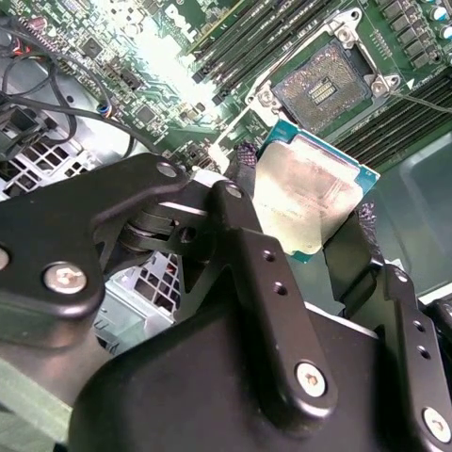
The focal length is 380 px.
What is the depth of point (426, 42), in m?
0.262
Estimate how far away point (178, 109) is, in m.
0.298
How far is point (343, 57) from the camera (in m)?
0.270
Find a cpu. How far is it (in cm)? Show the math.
Location: (305, 193)
Opposite edges: (255, 166), (344, 221)
Span in the image = √((344 - 255)² + (221 - 166)²) = 105 px
Actual span ≈ 4.2 cm
Depth = focal length × actual span / span in the image = 380 × 4.2 / 105 = 15.2 cm
